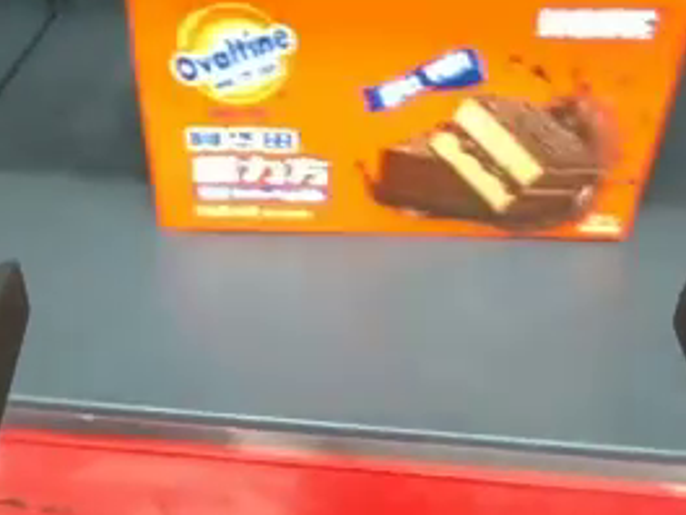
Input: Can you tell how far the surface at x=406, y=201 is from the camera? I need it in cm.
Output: Roughly 33.3 centimeters from the viewpoint.
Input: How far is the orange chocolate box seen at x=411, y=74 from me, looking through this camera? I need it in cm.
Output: Around 30.2 centimeters.
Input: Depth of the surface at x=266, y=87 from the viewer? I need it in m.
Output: The camera is 0.301 meters from the surface at x=266, y=87.
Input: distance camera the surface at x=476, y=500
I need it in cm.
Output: It's 24.8 centimeters away.
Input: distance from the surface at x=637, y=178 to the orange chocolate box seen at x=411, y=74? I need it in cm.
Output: Close to 9.7 centimeters.
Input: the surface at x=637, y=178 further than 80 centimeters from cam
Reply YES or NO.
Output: NO
